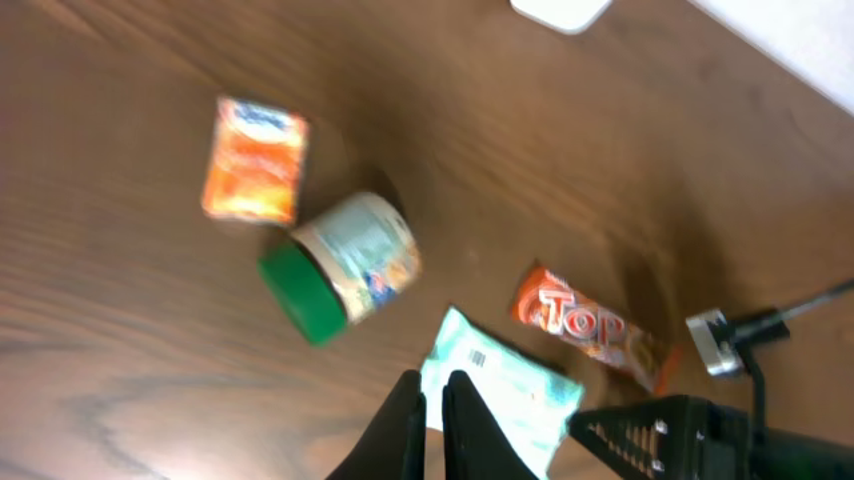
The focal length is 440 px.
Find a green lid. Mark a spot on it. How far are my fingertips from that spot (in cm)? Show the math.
Where the fingertips would meet: at (426, 393), depth ≈ 9.5 cm
Green lid: at (300, 287), depth ≈ 24.1 cm
Forward = object depth − fingertip depth = 24.1 − 9.5 = 14.6 cm
Right of the fingertips ≈ -7.1 cm
Down from the fingertips ≈ -0.8 cm
Total distance = √(forward² + right² + down²) = √(14.6² + (-7.1)² + (-0.8)²) = 16.3 cm
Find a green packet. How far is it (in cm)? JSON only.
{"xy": [531, 398], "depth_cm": 33.1}
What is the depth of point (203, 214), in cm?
28.4
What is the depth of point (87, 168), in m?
0.262
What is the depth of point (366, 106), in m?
0.339
